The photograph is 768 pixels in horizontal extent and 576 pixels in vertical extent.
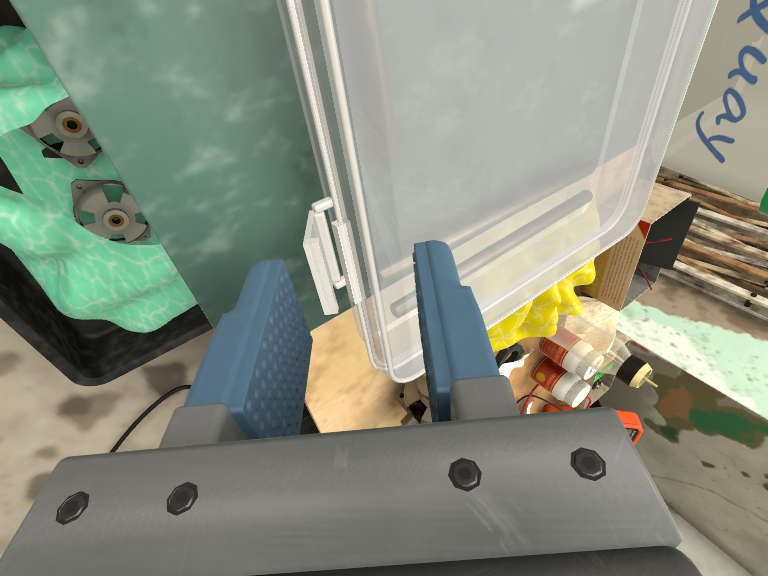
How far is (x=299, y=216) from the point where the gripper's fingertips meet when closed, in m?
0.04

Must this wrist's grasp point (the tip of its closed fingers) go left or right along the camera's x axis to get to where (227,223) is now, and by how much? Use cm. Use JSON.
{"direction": "left", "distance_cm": 4.4}

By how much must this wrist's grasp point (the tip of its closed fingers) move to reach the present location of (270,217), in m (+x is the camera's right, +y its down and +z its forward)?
(-0.032, -0.028, 0.010)

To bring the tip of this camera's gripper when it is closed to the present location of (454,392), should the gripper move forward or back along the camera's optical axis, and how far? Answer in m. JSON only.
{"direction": "back", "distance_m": 0.055}

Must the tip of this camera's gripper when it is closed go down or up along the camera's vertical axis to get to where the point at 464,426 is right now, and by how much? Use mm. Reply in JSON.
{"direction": "down", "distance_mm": 20}

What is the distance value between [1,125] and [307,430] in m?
0.35

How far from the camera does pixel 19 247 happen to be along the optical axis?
1.070 feet

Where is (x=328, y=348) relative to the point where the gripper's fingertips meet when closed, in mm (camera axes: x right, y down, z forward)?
(-35, 45, 181)

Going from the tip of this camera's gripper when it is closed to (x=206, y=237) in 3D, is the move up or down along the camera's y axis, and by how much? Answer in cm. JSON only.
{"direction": "up", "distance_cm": 1.9}

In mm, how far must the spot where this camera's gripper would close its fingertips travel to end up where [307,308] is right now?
48

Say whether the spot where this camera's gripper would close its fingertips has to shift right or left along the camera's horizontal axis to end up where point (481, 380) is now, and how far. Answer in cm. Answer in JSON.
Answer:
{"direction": "right", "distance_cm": 2.7}

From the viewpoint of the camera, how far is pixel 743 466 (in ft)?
2.31

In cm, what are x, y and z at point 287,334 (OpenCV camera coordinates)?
(-2.7, 1.3, 11.3)

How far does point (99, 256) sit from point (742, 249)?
114.2 cm

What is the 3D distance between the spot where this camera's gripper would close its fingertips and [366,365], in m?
0.23

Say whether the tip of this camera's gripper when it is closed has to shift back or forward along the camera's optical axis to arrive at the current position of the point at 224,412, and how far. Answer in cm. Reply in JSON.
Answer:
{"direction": "back", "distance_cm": 5.2}

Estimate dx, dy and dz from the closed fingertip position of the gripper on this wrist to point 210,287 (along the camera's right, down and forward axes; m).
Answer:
(-0.053, -0.003, 0.010)

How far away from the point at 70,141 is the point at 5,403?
0.35 meters

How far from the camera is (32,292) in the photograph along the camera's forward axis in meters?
0.44

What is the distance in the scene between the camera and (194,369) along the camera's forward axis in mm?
635
